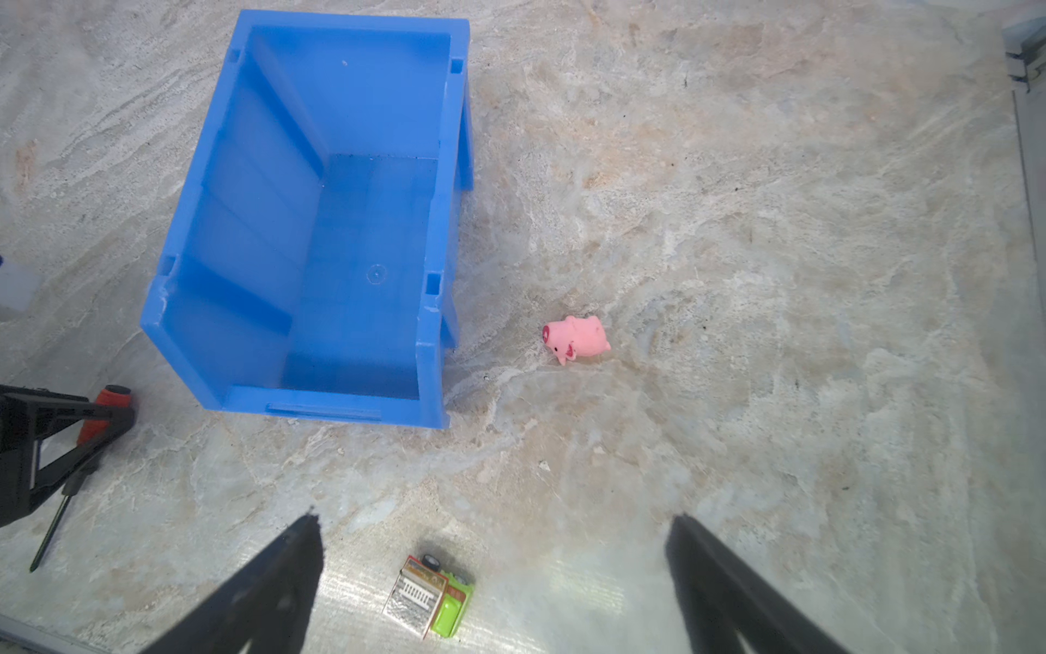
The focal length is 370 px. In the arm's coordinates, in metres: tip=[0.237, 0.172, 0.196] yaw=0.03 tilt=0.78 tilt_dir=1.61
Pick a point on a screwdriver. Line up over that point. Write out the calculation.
Screwdriver: at (114, 396)
Where the gripper would land: (497, 479)
Offset right in the picture ~ -0.287 m
Offset up in the picture ~ 0.058 m
Picture right, in the arm's axes = (cos(yaw), sin(yaw)) = (cos(0.03), sin(0.03)) = (1.000, 0.030)
Picture up, in the arm's axes = (-sin(yaw), cos(yaw)) = (-0.030, 1.000)
Move = offset right * picture right + offset up * picture up = -0.287 * (1.000, 0.030) + 0.058 * (-0.030, 1.000) = (-0.289, 0.049) m
Target = tip + move = (0.237, 0.172) + (-0.289, 0.049) = (-0.052, 0.221) m
Length of the move = sqrt((-0.289)**2 + 0.049**2) = 0.293 m
Lined up before the move (within 0.02 m)? 0.293 >= 0.02, so no
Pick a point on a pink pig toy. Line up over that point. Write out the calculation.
Pink pig toy: at (572, 337)
Where the gripper would land: (497, 479)
Offset right in the picture ~ 0.055 m
Offset up in the picture ~ 0.092 m
Picture right, in the arm's axes = (cos(yaw), sin(yaw)) = (cos(0.03), sin(0.03)) = (1.000, 0.030)
Picture up, in the arm's axes = (-sin(yaw), cos(yaw)) = (-0.030, 1.000)
Move = offset right * picture right + offset up * picture up = 0.055 * (1.000, 0.030) + 0.092 * (-0.030, 1.000) = (0.052, 0.094) m
Target = tip + move = (0.237, 0.172) + (0.052, 0.094) = (0.289, 0.266) m
Length of the move = sqrt(0.052**2 + 0.094**2) = 0.107 m
Lined up before the move (within 0.02 m)? 0.107 >= 0.02, so no
